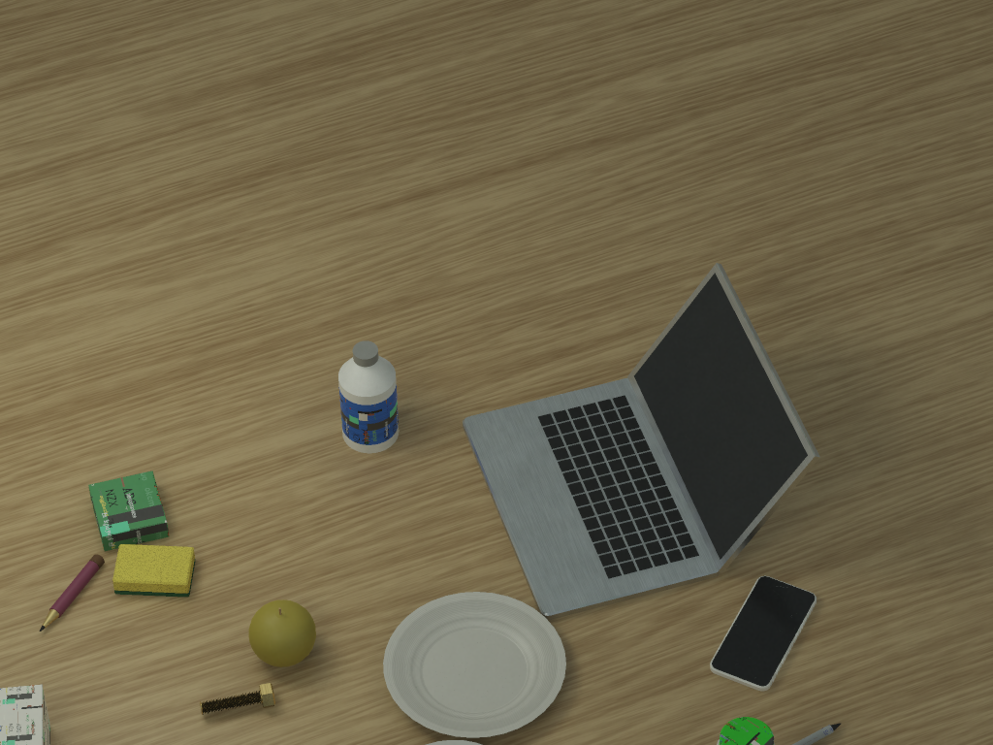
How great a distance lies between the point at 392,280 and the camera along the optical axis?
4009 mm

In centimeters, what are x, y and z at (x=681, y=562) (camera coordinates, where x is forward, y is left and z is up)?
(367.8, -21.4, -21.9)

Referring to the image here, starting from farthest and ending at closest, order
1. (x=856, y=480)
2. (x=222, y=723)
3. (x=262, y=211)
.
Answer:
(x=262, y=211) > (x=856, y=480) > (x=222, y=723)

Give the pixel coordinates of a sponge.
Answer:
[153, 570]

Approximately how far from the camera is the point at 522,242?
4053 mm

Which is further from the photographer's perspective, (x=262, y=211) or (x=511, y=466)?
(x=262, y=211)

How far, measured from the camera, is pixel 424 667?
3.59 m

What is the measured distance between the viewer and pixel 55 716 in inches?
140.01

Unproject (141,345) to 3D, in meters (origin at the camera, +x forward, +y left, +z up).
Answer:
(3.939, 0.440, 0.033)

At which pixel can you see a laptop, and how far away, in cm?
(647, 463), 378.1 cm

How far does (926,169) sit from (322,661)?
1.10 meters

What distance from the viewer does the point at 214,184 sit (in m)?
4.13

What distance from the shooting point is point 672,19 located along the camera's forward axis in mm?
4338

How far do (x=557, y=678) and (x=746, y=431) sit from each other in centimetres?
37.0

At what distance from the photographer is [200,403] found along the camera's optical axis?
12.707 ft

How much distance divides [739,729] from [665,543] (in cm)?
38.5

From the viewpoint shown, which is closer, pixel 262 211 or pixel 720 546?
pixel 720 546

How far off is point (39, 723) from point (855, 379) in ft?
3.59

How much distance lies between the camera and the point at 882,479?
377.5 centimetres
